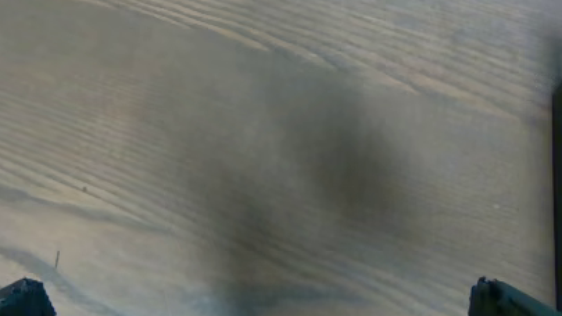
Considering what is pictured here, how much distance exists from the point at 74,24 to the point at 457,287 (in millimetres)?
393

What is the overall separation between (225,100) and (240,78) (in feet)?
0.086

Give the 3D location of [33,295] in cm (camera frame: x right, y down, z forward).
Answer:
(-5.0, 2.8, 8.9)

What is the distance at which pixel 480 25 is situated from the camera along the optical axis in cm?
43.4

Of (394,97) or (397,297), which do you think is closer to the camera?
(397,297)

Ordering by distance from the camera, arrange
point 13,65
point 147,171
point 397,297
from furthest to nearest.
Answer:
point 13,65, point 147,171, point 397,297

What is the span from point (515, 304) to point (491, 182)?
1.011 feet

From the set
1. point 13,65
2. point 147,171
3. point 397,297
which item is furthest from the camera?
point 13,65

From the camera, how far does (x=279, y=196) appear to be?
34.9 cm

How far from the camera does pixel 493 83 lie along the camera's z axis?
0.406 m

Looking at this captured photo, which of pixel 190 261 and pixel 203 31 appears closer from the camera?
pixel 190 261

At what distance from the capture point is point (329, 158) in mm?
365

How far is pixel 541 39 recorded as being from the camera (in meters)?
0.431

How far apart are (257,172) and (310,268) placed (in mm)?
83

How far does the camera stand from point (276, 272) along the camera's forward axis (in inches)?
12.79

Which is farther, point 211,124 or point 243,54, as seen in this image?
point 243,54

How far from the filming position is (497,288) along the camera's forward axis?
0.089 m

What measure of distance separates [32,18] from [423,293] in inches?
16.25

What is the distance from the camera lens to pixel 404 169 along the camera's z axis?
0.365 m

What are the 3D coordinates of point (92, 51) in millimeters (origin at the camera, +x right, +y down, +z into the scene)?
(-171, -96, 396)

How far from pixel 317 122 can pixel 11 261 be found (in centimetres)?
25.5

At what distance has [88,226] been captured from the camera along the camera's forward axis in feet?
1.082

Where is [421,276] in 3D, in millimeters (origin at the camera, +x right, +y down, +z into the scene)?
(100, 85, 330)
